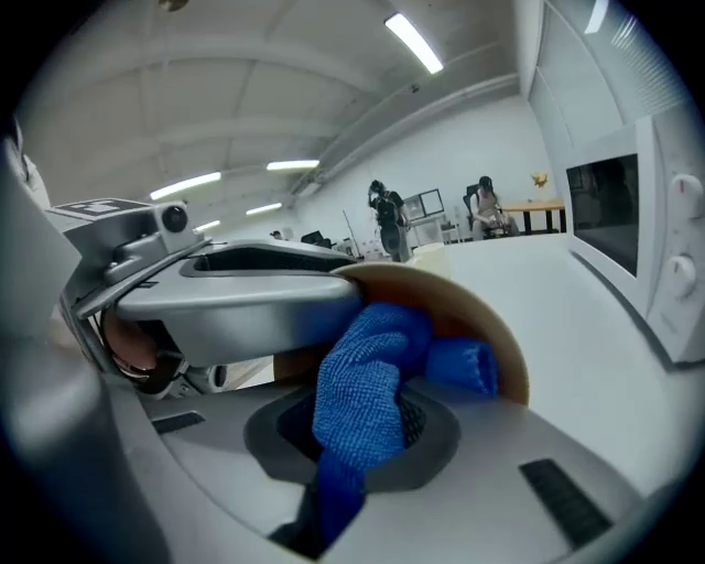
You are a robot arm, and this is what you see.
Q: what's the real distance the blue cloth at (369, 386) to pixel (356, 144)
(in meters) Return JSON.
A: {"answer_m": 4.46}
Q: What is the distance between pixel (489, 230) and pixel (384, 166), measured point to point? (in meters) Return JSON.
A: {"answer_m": 2.76}
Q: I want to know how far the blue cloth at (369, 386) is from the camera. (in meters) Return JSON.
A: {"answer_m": 0.06}
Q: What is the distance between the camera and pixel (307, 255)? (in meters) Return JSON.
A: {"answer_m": 0.09}
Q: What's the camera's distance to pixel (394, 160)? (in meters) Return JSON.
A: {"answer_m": 3.20}
